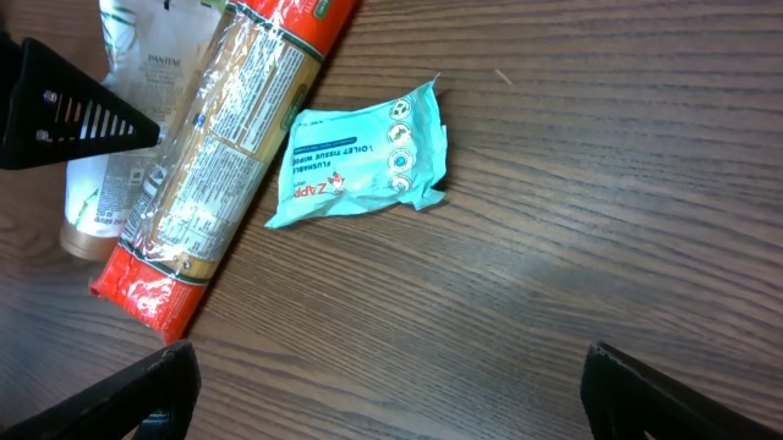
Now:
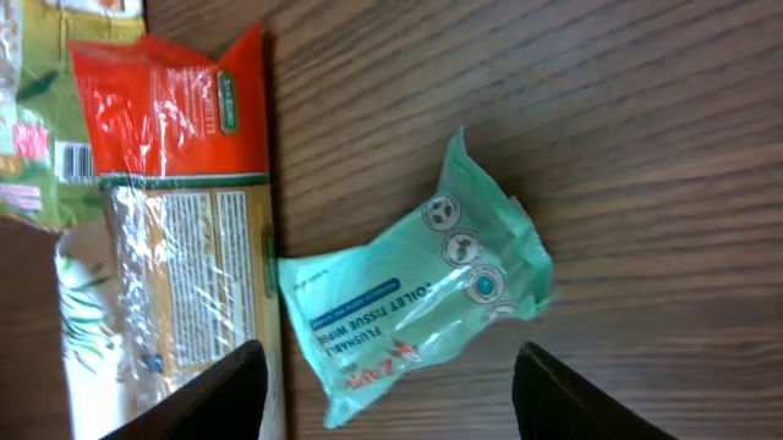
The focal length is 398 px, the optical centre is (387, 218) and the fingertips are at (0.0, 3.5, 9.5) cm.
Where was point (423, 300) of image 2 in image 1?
[362, 154]
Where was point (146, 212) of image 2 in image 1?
[247, 32]
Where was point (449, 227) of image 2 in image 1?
[399, 119]
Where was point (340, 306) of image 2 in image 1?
[317, 144]
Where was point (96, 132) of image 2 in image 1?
out of view
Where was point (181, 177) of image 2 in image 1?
[276, 26]
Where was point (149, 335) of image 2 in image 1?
[206, 103]
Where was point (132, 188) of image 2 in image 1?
[247, 17]
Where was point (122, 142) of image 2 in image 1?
out of view
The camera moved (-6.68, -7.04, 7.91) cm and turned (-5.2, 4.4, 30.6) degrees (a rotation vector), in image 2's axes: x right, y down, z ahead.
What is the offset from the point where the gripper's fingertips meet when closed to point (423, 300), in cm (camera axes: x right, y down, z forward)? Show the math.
Same point in image 1: (362, 154)
Lens distortion: small
Without the rotation = (362, 154) rotated by (5.2, -4.4, -30.6) degrees = (292, 148)
Shift in y = 148 - 300 = -152 px
Pixels from centre = 148 - 218 = -70 px
Depth = (focal length × move down - pixels from centre × move ahead) / shift = (398 × (-7.04) - (-70) × 7.91) / (-152) = (-2801.92 - (-553.7)) / (-152) = -2248.22 / (-152) = 14.8 cm
Right of the camera = (x - centre x) × depth / focal length = (423 - 387) × 14.8 / 398 = 1.3 cm
Down from the camera = (y - centre y) × depth / focal length = (300 - 218) × 14.8 / 398 = 3.0 cm
From the fingertips = (right, down, depth) - fingertips = (1.3, 3.0, 14.8) - (0.0, 3.5, 9.5) = (1.3, -0.5, 5.3) cm
Between the fingers? no
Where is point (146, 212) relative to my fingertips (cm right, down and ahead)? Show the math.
Same point in image 1: (247, 32)
Lens distortion: small
Without the rotation = (247, 32) rotated by (5.2, -4.4, -30.6) degrees = (114, 95)
Shift in y = 95 - 212 = -117 px
Pixels from centre = 95 - 218 = -123 px
Depth = (focal length × move down - pixels from centre × move ahead) / shift = (398 × (-7.04) - (-123) × 7.91) / (-117) = (-2801.92 - (-972.93)) / (-117) = -1828.99 / (-117) = 15.6 cm
Right of the camera ≈ -9.6 cm
Down from the camera ≈ -0.2 cm
From the fingertips = (right, down, depth) - fingertips = (-9.6, -0.2, 15.6) - (0.0, 3.5, 9.5) = (-9.6, -3.7, 6.1) cm
Between the fingers? no
